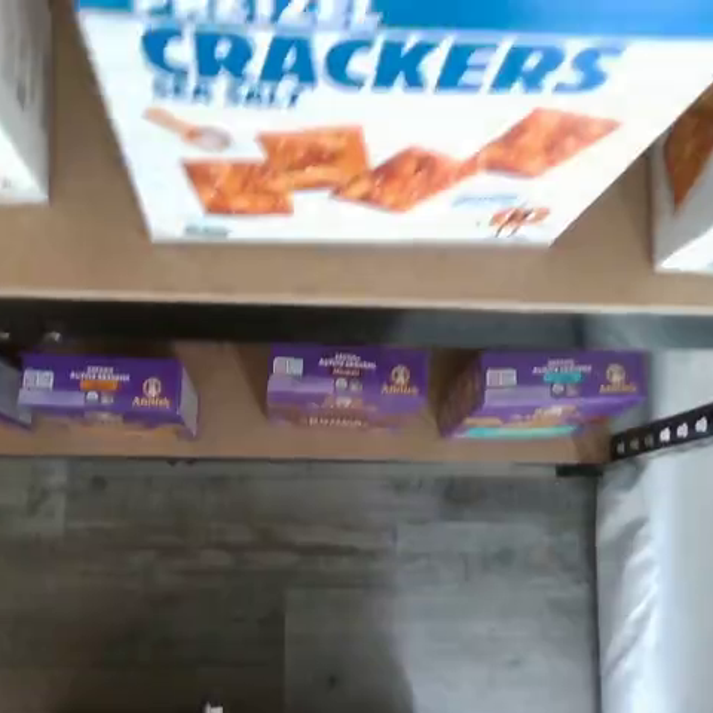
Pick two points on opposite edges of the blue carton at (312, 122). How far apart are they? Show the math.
Actual size ≈ 14.1 cm
Edges: (113, 122), (673, 122)
Size in pixels = 673 − 113 = 560 px
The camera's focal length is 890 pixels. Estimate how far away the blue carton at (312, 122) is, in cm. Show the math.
Depth = focal length × actual size ÷ size in pixels = 890 × 14.1 ÷ 560 = 22.4 cm
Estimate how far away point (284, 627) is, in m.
0.995
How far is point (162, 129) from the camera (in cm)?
23.2
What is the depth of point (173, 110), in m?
0.222
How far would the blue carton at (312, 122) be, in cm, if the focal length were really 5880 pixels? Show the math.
Depth = focal length × actual size ÷ size in pixels = 5880 × 14.1 ÷ 560 = 148.1 cm
